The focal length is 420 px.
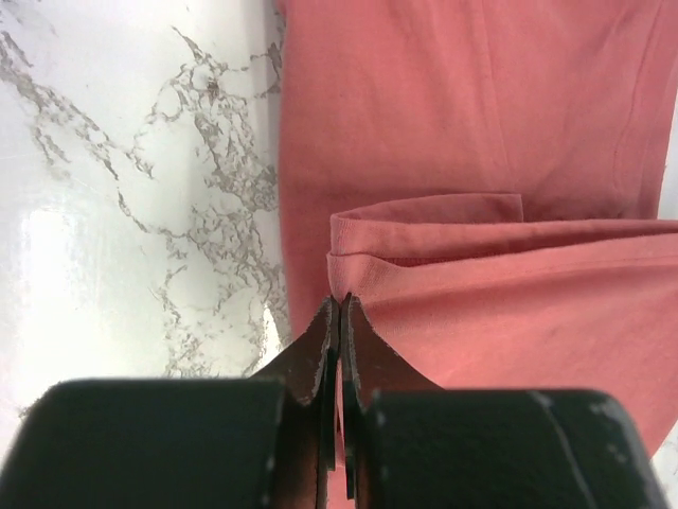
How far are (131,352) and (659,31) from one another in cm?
32.3

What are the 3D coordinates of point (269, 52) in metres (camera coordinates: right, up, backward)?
(-0.031, 0.083, -0.169)

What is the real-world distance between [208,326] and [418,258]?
94mm

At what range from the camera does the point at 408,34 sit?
183 millimetres

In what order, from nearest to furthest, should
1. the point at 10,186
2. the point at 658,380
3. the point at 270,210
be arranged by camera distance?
the point at 10,186 < the point at 270,210 < the point at 658,380

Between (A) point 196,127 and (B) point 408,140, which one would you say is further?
(B) point 408,140

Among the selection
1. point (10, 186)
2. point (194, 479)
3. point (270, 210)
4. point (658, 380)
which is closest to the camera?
point (194, 479)

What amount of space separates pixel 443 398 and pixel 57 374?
17.5 cm

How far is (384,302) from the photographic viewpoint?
0.549 feet

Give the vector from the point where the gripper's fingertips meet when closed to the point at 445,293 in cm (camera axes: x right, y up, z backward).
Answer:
(4.5, 0.3, -3.0)

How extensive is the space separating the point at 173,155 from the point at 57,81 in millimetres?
43

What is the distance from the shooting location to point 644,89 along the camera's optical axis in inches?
9.55

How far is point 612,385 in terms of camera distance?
26.8 cm

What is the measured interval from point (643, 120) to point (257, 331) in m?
0.26

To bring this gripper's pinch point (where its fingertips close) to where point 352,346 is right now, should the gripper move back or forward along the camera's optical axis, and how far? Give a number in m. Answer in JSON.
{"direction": "back", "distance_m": 0.053}

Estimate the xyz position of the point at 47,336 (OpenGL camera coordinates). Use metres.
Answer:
(-0.112, -0.030, -0.154)

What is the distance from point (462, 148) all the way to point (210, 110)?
0.12 metres

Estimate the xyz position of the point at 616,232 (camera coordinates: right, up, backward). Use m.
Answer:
(0.147, 0.013, -0.223)

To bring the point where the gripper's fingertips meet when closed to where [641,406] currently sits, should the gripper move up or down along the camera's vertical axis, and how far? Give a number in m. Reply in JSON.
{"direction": "down", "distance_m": 0.087}

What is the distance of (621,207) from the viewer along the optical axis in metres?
0.25

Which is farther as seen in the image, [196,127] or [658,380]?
[658,380]

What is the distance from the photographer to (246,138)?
6.75 inches

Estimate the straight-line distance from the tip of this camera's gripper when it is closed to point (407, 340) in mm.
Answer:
45

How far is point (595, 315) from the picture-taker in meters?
0.23

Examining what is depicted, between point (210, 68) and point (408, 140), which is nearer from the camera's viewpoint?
point (210, 68)

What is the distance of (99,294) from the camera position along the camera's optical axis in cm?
15.9

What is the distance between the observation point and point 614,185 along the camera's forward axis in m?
0.25
